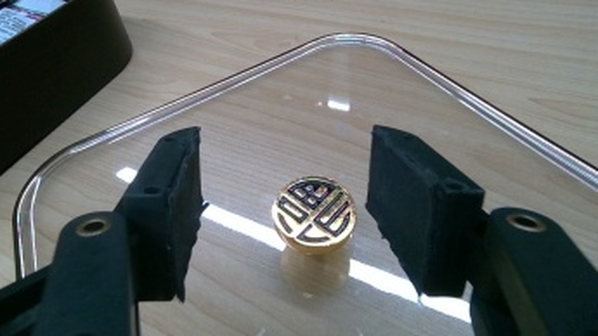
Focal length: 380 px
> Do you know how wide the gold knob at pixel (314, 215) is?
3.2 cm
